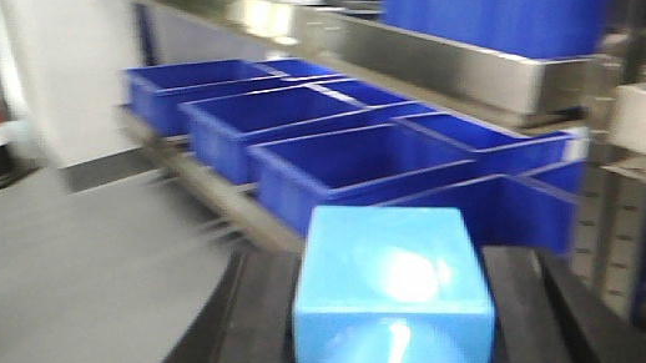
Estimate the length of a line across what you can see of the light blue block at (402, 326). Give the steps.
True size ≈ 3.0 cm
Edge pixels: (293, 326), (495, 326)
Apparent size = 495 − 293 = 202 px
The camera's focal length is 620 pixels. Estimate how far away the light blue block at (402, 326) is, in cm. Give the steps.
Distance from the camera = focal length × true size / apparent size = 620 × 3.0 / 202 = 9.2 cm
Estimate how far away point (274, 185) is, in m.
1.474
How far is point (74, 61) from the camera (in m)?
2.198
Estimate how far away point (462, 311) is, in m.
0.094
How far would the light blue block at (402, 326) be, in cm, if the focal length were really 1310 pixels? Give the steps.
Distance from the camera = focal length × true size / apparent size = 1310 × 3.0 / 202 = 19.5 cm
